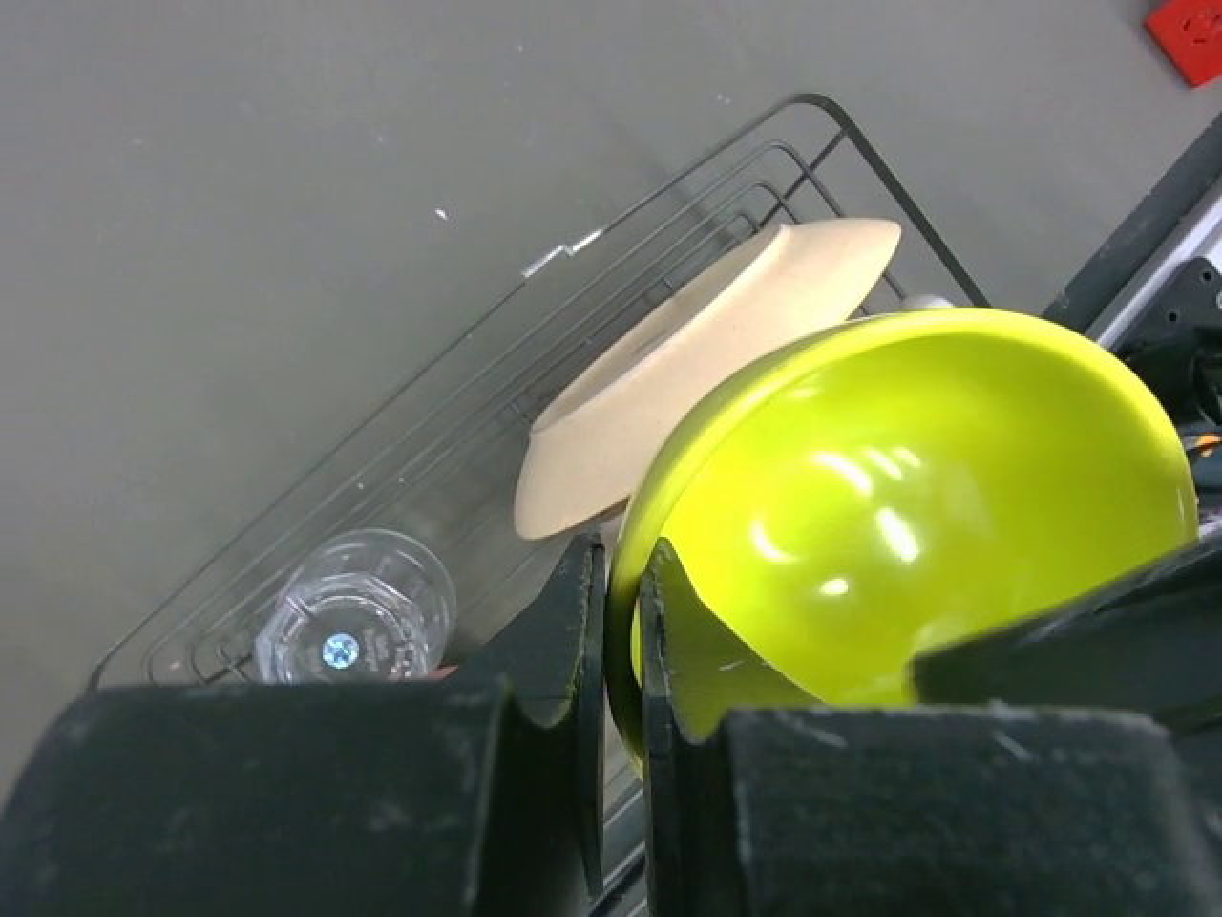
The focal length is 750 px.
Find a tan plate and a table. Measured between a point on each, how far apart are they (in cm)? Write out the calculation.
Tan plate: pixel (707, 365), depth ≈ 24.0 cm
Table: pixel (289, 191), depth ≈ 39.6 cm
Gap across the image ≈ 23.4 cm
Depth gap = 39.6 - 24.0 = 15.6 cm
Total distance = √(gap across the image² + depth gap²) = √(23.4² + 15.6²) = 28.1 cm
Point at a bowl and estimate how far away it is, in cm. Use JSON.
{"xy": [898, 497], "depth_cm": 16.8}
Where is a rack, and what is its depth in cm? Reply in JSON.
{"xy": [631, 213], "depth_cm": 43.1}
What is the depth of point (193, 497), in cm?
38.4
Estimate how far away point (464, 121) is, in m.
0.415
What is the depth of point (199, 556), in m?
0.384
